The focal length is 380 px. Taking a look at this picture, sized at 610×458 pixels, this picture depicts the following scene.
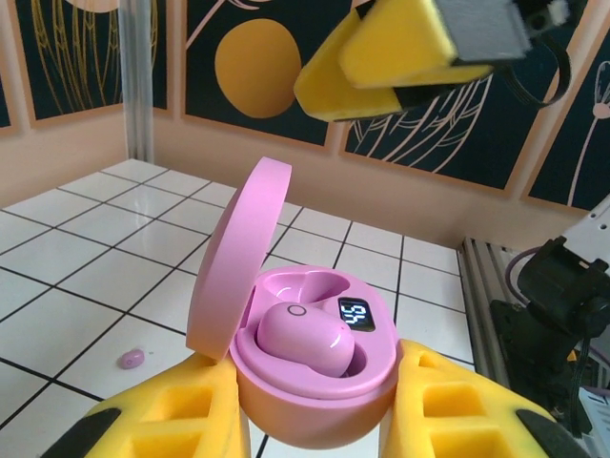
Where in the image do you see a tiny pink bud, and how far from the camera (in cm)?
(132, 358), 36.9 cm

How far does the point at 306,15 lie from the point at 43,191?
55.1 cm

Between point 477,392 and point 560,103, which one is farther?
point 560,103

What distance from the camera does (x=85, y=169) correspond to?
2.381ft

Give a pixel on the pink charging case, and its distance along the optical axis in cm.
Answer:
(315, 391), 7.3 cm

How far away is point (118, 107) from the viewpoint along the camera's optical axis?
30.37 inches

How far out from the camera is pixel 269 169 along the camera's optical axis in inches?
3.38

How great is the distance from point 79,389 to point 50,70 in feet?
1.71

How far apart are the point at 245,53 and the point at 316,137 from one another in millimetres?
209

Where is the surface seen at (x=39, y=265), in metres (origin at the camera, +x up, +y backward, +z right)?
(-0.043, -0.469, -0.332)

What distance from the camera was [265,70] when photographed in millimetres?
720

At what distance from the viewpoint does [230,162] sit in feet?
2.69

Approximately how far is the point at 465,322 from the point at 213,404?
0.52m

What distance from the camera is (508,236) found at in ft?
2.40

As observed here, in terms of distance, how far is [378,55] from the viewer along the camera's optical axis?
0.14m

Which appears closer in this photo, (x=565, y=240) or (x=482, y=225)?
(x=565, y=240)

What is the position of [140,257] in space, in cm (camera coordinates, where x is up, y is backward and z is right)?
(-3.6, -52.0, -22.5)

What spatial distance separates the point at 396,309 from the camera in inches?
20.30

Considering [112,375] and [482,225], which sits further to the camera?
[482,225]
